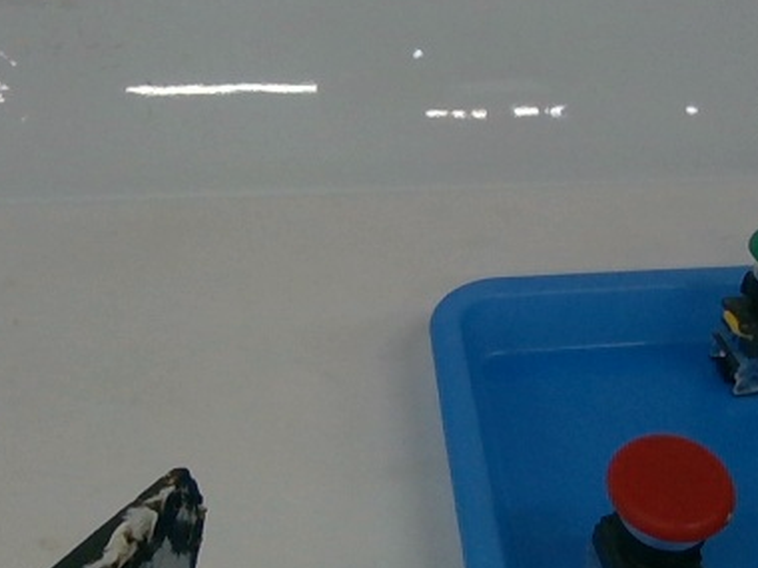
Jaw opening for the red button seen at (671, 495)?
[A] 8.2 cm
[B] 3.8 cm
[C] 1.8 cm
B
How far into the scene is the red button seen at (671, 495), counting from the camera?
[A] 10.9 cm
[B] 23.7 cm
B
